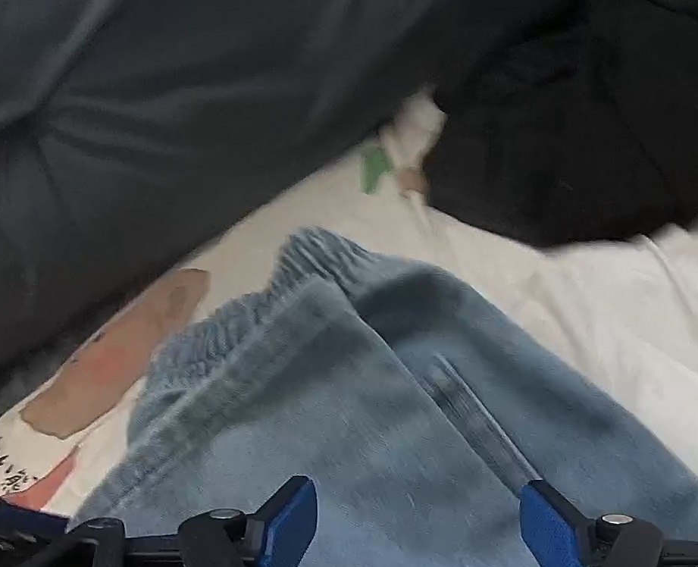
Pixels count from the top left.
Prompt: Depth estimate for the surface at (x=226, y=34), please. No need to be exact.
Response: approximately 17 in

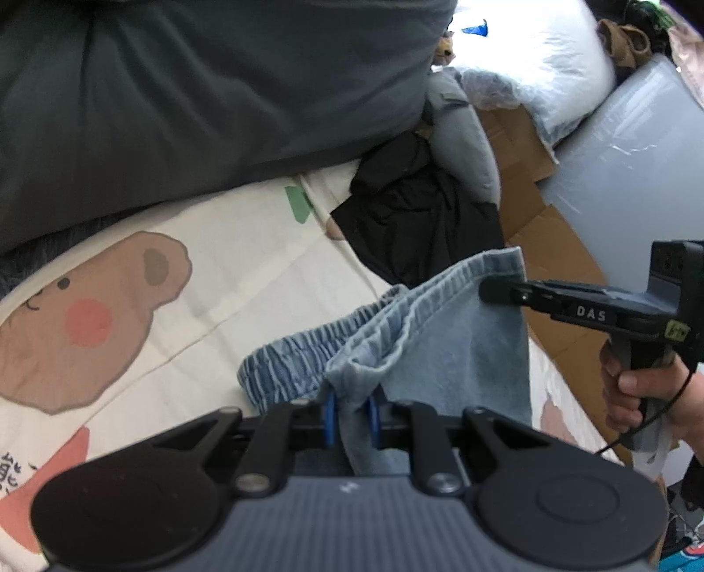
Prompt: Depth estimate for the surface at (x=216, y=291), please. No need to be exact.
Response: approximately 10 in

